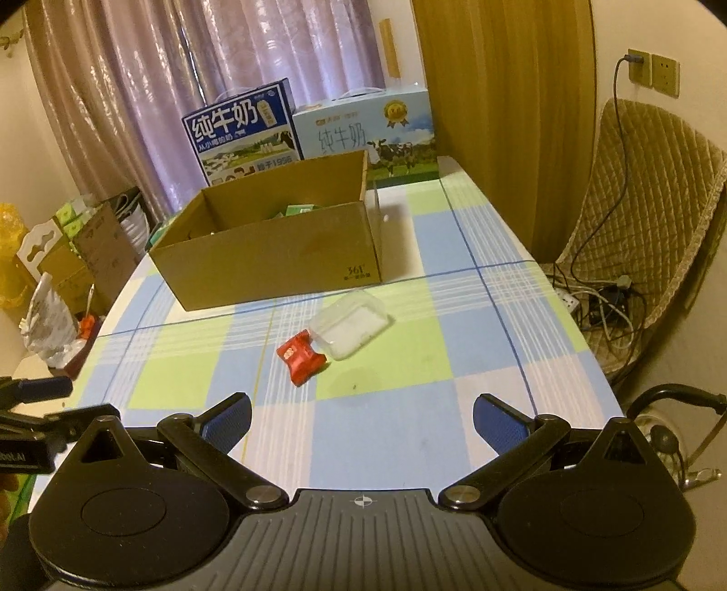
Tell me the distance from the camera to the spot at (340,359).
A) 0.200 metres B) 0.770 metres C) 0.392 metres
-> C
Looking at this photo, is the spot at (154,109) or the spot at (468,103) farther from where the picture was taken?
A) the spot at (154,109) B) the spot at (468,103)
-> A
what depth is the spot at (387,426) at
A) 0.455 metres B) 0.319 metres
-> B
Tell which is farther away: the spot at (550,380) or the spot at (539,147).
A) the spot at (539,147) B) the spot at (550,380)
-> A
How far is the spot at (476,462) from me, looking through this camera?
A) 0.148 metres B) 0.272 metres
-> B
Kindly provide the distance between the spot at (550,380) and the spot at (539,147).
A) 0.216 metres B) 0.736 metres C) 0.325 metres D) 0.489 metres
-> B
